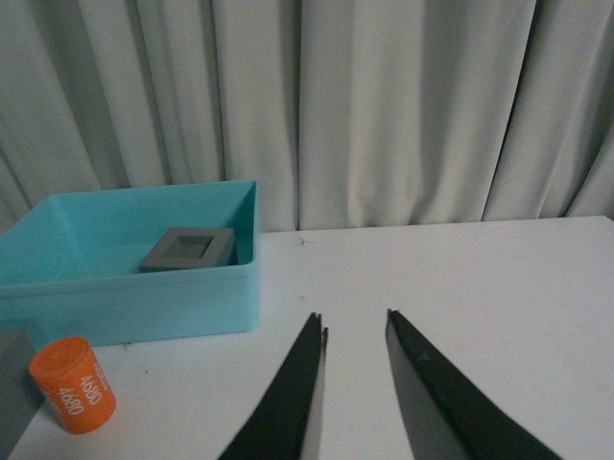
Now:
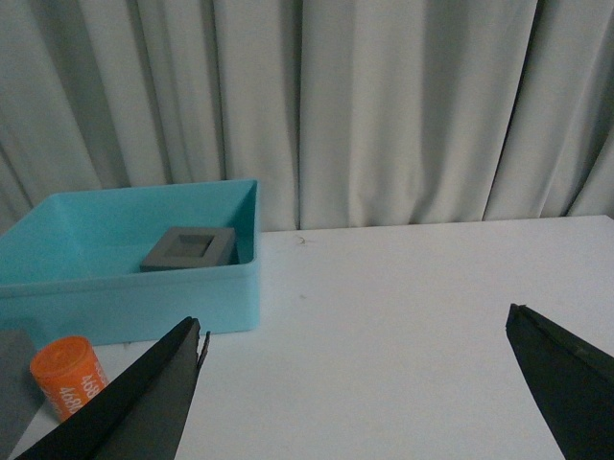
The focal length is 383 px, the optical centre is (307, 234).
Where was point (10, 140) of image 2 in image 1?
[9, 141]
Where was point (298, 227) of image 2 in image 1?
[298, 228]
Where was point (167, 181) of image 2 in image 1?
[166, 182]
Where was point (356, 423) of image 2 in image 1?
[355, 423]
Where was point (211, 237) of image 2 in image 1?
[210, 237]
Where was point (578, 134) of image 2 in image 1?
[576, 134]
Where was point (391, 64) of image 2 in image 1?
[390, 65]
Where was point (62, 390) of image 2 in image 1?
[62, 391]
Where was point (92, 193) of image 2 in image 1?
[91, 194]
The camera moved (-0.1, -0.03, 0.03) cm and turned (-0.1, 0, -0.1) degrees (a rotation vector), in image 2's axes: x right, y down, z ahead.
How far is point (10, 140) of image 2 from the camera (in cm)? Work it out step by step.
Match in image 1: (9, 141)
Lens distortion: small
With the camera's turn undone = (9, 141) rotated by (0.1, 0, 0.1) degrees = (9, 140)
Parallax in x = 9 - 10 = -1 px, too small to triangulate
Estimated depth ≈ 54.6 cm
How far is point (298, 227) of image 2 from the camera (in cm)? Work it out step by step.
Match in image 1: (298, 228)
Lens distortion: small
With the camera's turn undone = (298, 228) rotated by (0.1, 0, 0.1) degrees = (298, 227)
Parallax in x = 298 - 298 = 0 px, too small to triangulate
Estimated depth ≈ 66.2 cm
